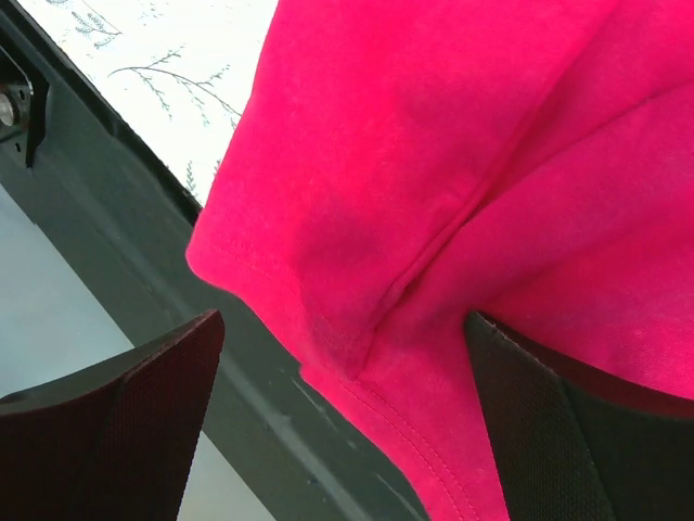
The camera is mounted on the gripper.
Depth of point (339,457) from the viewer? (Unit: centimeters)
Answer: 22 cm
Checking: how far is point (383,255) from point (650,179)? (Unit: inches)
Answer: 3 in
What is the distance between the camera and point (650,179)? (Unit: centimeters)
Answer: 12 cm
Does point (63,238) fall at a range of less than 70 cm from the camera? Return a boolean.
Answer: true
